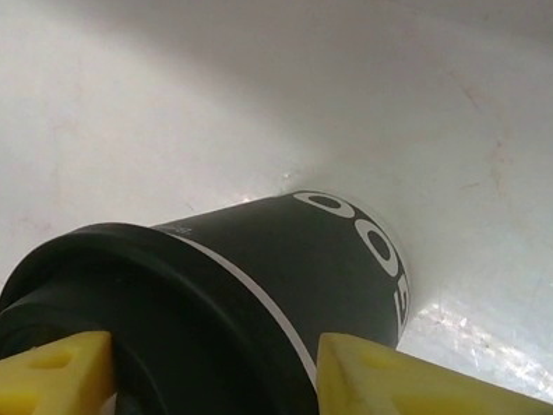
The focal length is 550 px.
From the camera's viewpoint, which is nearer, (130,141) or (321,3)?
(321,3)

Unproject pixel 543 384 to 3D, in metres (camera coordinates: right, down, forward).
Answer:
(0.081, 0.054, 0.182)

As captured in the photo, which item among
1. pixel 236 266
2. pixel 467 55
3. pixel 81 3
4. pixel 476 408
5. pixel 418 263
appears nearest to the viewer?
pixel 476 408

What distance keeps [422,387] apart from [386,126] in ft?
0.393

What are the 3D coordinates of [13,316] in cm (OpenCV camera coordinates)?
(-5.2, 2.2, 10.5)

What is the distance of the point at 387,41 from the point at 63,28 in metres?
0.152

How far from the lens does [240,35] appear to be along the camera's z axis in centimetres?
20.0

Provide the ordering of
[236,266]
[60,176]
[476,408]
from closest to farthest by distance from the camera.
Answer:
[476,408], [236,266], [60,176]

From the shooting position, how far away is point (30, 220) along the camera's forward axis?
28.5cm

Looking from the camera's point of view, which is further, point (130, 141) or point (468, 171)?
point (130, 141)

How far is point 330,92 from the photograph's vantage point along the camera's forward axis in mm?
190

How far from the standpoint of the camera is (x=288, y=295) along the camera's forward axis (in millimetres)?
112

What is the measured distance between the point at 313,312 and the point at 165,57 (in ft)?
0.465

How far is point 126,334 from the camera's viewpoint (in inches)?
3.61

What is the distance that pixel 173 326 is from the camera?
3.72 inches

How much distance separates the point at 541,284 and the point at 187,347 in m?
0.124

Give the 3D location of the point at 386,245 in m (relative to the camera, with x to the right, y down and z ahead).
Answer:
(0.034, 0.012, 0.182)

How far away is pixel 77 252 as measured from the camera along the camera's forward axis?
0.110 metres

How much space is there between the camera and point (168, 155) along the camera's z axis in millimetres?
230

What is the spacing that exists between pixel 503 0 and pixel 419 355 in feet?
0.385

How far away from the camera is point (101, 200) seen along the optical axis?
255 millimetres

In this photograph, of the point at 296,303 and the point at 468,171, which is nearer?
the point at 296,303
